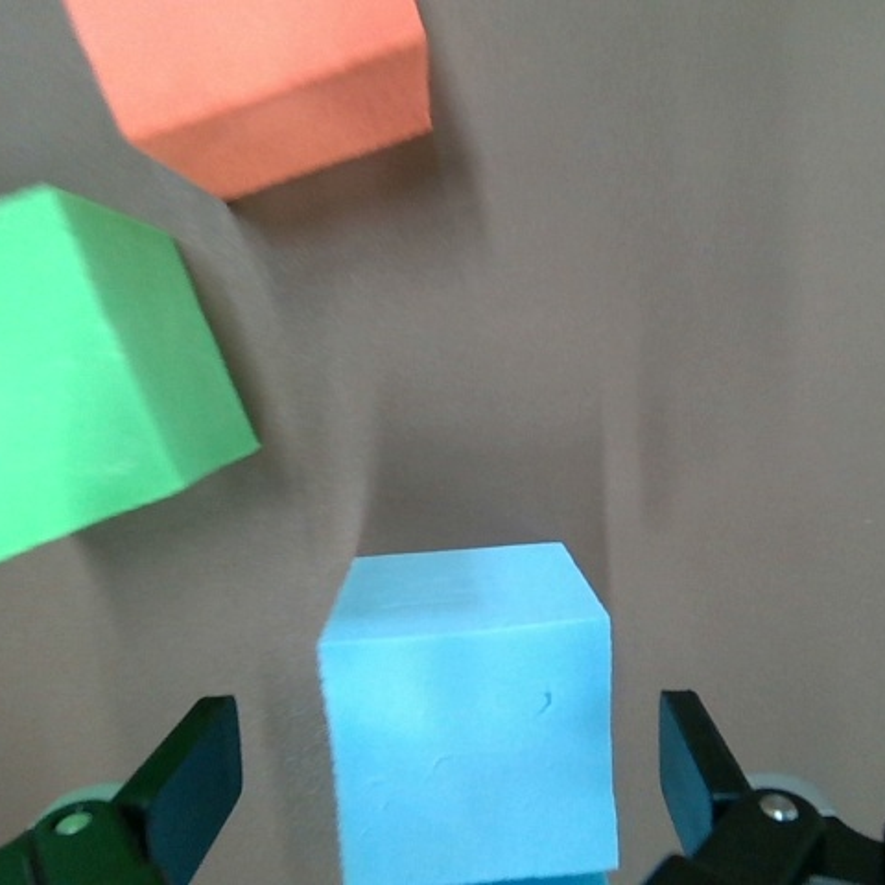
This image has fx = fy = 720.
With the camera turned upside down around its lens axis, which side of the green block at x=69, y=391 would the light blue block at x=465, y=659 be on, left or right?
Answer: Left.
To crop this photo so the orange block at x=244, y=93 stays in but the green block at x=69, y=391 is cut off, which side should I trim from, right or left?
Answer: Left.
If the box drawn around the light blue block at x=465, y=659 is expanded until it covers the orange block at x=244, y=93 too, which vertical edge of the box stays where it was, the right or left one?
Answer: Right.
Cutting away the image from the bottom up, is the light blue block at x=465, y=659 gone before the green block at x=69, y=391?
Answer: Yes.
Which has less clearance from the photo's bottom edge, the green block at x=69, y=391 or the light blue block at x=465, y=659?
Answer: The light blue block.
